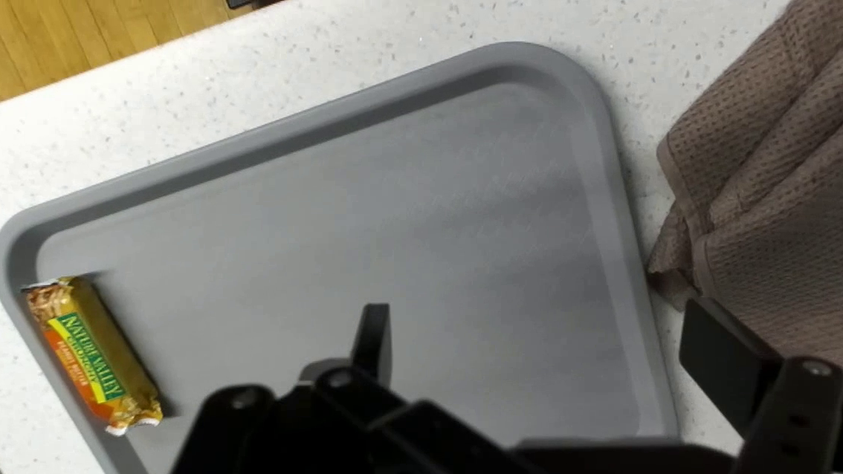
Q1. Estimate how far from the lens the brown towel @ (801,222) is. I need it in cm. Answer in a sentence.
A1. The distance from the camera to the brown towel @ (801,222) is 27.6 centimeters.

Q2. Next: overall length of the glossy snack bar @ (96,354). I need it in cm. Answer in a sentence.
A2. Measured along its longest side, the glossy snack bar @ (96,354) is about 11.6 centimeters.

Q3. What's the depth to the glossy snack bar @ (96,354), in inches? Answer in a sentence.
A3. Relative to the camera, the glossy snack bar @ (96,354) sits at a depth of 14.4 inches.

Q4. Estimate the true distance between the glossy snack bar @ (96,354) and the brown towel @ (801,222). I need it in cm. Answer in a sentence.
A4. The direct distance between the glossy snack bar @ (96,354) and the brown towel @ (801,222) works out to 43.1 centimeters.

